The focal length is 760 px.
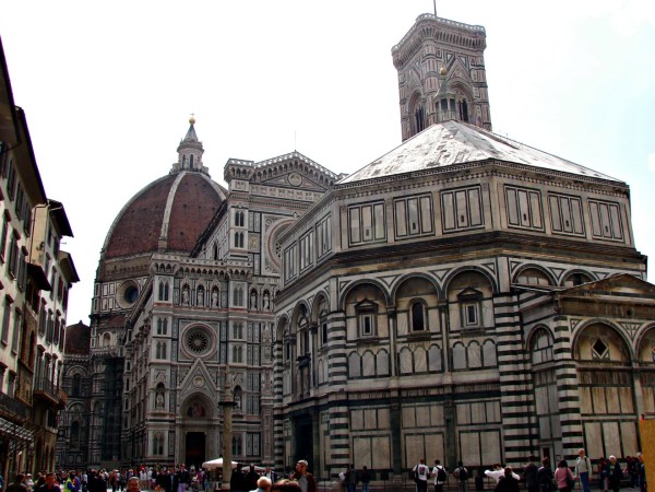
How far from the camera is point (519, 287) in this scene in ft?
92.1

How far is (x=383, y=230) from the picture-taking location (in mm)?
30891

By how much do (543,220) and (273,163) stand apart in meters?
35.4

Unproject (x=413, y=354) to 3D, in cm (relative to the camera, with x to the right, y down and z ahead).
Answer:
(328, 416, 2906)

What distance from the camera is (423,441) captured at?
28.1 meters

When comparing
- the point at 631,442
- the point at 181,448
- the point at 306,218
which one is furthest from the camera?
the point at 181,448

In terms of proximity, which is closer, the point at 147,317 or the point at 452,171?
the point at 452,171

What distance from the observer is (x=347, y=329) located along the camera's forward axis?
1192 inches

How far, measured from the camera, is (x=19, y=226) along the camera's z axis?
25812mm

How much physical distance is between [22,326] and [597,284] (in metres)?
20.7

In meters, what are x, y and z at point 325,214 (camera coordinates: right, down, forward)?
(-0.07, -1.35, 32.97)

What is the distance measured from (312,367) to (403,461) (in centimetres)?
621

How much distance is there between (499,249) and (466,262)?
1.32 m

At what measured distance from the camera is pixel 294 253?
36625 mm

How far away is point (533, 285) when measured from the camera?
93.9ft

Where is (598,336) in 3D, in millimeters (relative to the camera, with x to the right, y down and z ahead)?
(9541, 3167, 26688)

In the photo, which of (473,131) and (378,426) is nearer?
(378,426)

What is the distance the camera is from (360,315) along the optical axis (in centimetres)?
3023

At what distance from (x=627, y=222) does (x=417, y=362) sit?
36.7 ft

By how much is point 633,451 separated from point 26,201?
910 inches

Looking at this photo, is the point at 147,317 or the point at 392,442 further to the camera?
the point at 147,317

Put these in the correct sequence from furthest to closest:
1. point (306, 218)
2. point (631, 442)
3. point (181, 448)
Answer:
point (181, 448) → point (306, 218) → point (631, 442)

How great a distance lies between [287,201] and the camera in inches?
2458
